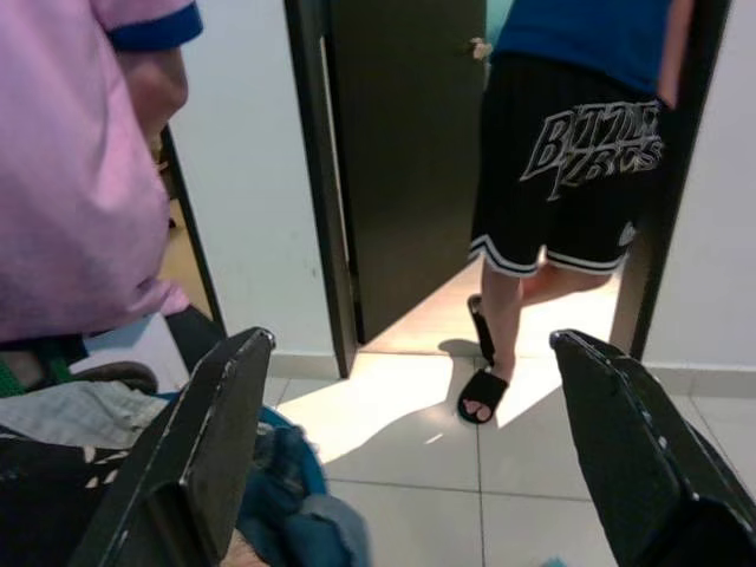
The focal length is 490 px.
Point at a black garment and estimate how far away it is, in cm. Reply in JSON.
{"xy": [573, 147], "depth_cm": 90.4}
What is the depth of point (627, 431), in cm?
7.8
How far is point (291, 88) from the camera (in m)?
1.040
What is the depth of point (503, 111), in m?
0.913
